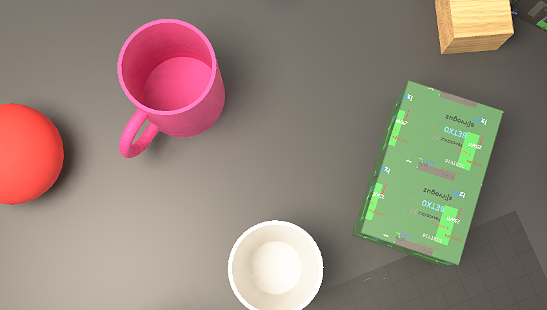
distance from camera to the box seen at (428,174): 56.7 centimetres
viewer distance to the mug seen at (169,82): 64.4 centimetres
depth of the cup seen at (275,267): 62.0 centimetres
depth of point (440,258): 55.7 centimetres
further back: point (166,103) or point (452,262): Point (166,103)
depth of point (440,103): 57.5 centimetres
